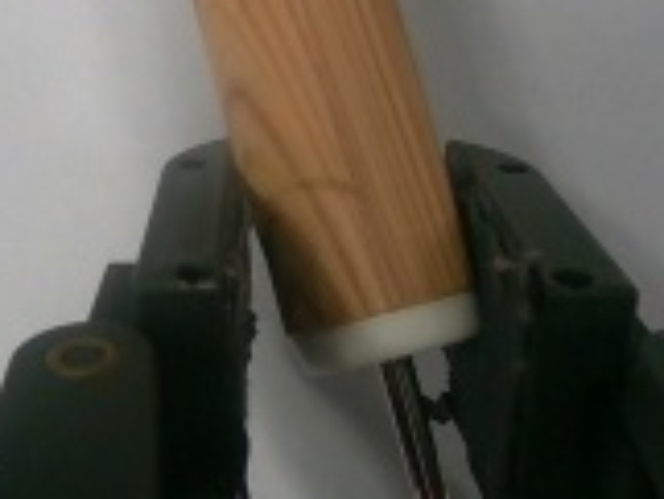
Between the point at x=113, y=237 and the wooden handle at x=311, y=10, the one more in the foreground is the wooden handle at x=311, y=10.
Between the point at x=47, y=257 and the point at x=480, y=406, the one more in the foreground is the point at x=480, y=406.
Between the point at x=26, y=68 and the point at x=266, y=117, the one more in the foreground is the point at x=266, y=117.
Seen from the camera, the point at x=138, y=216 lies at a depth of 4.9 in.
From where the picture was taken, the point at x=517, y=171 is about 4.2 in away.
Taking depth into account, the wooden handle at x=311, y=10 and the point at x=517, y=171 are 1.3 in apart.
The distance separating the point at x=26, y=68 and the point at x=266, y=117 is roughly 2.0 in.
